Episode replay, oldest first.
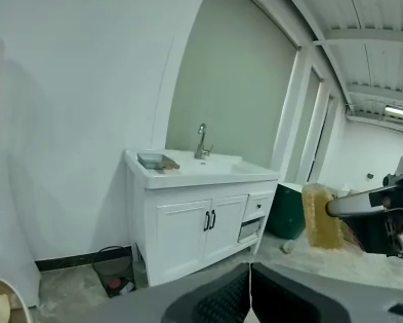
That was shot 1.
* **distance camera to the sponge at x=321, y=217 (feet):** 0.5
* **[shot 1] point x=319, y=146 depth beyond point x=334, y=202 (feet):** 9.3
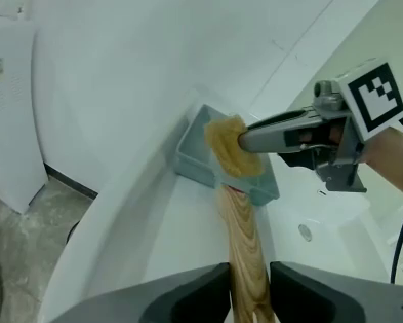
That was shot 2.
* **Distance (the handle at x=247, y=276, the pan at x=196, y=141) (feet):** 0.8
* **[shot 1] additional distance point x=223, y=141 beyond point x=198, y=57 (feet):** 1.2
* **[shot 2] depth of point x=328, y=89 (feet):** 0.5
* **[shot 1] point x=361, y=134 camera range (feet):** 9.7
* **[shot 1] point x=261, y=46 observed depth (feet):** 5.1
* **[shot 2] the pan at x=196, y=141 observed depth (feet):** 0.9
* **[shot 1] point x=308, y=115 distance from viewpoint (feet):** 7.9
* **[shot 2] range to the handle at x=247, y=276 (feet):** 0.3
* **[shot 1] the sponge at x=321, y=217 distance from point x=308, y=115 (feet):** 9.8
